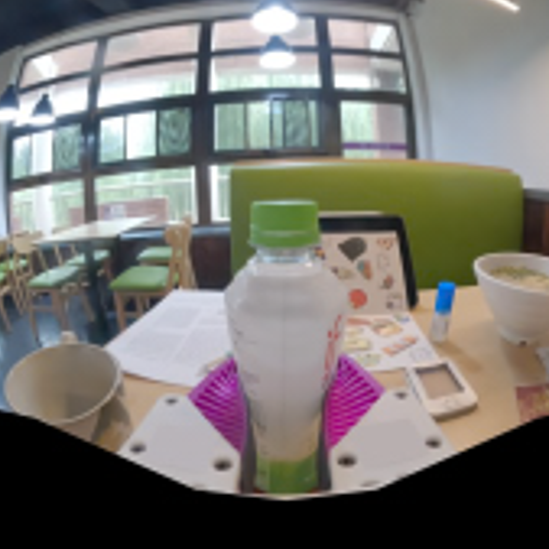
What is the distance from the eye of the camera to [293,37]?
2238 millimetres

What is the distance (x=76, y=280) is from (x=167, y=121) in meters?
1.861

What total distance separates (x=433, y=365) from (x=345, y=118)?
286.3 centimetres

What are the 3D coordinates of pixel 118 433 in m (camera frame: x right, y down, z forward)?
(-0.106, 0.112, 0.147)

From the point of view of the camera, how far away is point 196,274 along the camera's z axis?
276.4cm

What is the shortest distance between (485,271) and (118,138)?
11.015 ft

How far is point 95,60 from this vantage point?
6.870 ft

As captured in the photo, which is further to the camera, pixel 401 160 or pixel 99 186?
pixel 99 186

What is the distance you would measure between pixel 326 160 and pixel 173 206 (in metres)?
2.300

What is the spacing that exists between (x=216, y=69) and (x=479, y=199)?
280.6 cm

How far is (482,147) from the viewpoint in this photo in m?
1.480

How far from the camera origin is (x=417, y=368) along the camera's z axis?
279 mm

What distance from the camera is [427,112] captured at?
2.207 metres

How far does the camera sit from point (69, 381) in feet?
0.603

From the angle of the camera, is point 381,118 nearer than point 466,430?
No

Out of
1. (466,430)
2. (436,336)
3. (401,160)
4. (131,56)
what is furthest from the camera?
(131,56)

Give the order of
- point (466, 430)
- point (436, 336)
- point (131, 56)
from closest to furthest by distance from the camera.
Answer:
1. point (466, 430)
2. point (436, 336)
3. point (131, 56)

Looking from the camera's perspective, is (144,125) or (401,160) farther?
(144,125)

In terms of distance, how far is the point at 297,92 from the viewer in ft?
8.069

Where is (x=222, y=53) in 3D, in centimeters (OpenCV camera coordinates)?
(-58.9, -230.8, 230.2)

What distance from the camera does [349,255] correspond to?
478 millimetres

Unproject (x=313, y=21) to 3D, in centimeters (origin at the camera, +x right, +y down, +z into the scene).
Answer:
(40.0, -274.7, 215.1)

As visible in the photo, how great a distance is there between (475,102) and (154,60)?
3193mm
